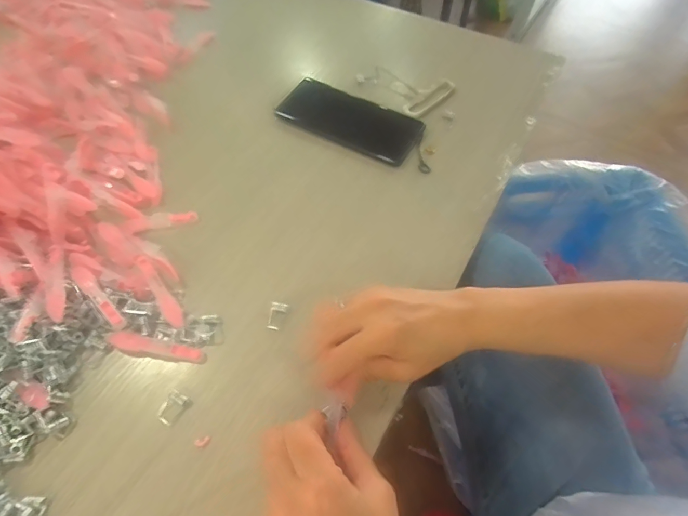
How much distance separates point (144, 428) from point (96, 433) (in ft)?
0.117

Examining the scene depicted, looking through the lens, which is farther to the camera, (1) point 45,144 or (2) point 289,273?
(1) point 45,144

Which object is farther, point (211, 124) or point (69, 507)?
point (211, 124)

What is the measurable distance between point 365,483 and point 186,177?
339mm

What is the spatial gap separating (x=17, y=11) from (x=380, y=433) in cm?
73.2

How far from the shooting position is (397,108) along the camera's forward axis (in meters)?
0.492

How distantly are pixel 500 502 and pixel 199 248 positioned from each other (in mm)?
375

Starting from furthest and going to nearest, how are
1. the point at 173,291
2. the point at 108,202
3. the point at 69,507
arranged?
1. the point at 108,202
2. the point at 173,291
3. the point at 69,507

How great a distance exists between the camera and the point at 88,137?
45.1 centimetres

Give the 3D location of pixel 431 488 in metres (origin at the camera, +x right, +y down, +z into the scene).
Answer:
(0.207, 0.545, 0.987)

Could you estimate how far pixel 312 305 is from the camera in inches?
14.05

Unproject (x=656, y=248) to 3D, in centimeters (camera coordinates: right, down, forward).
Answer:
(66.7, -2.0, 89.0)

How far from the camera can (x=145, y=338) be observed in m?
0.335

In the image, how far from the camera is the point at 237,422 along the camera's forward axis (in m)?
0.312

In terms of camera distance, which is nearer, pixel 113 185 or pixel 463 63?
pixel 113 185

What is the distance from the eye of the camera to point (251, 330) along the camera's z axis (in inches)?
13.68

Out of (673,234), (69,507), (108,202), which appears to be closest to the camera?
(69,507)

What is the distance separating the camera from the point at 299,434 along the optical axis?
0.249m

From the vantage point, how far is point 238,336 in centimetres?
34.5

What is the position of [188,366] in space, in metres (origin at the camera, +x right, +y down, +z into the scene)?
(-0.124, 0.087, 0.330)

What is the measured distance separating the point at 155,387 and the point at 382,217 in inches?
9.77

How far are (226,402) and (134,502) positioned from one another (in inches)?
3.34

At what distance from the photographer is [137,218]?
398 mm
